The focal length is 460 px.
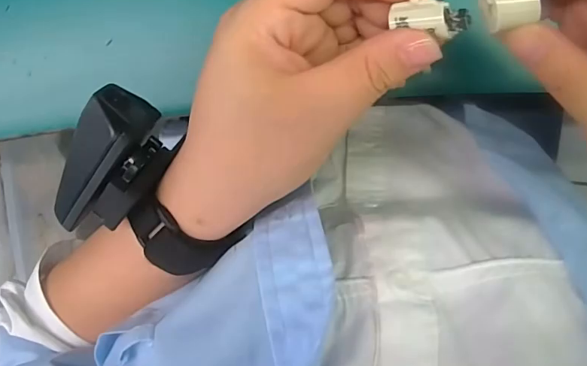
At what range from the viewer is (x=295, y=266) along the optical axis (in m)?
0.181

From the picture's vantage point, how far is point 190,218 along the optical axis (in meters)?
0.191

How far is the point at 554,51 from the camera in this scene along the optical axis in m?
0.143

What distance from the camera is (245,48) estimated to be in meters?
0.155

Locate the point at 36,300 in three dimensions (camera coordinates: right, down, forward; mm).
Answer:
(-167, 77, 261)

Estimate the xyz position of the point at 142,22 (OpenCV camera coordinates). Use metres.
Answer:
(-0.094, -0.100, 0.266)

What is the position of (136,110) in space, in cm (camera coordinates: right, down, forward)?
(-6.7, -3.1, 18.9)

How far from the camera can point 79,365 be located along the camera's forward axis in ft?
0.698

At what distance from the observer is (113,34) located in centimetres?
26.9

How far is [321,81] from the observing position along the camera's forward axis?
0.522ft

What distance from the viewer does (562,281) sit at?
0.168 metres

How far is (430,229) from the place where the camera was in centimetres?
20.1
